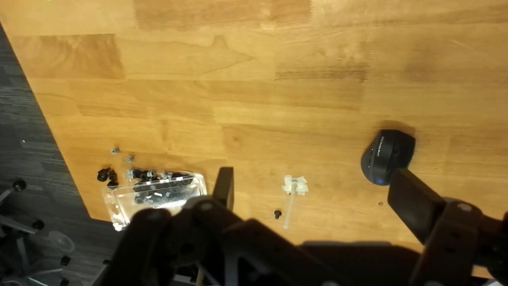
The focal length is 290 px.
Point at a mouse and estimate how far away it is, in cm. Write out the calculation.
Location: (385, 155)
Opposite edges: (370, 181), (404, 132)
Size in the image = √((404 − 370)² + (181 − 132)²) = 60 px
Real size ≈ 9.2 cm
Distance from the camera = focal length × real size / size in the image = 290 × 9.2 / 60 = 44.5 cm
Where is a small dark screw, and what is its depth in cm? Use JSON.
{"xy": [277, 214], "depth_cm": 59.0}
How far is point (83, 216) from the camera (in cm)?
211.4
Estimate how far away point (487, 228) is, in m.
0.11
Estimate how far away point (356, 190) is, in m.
0.52
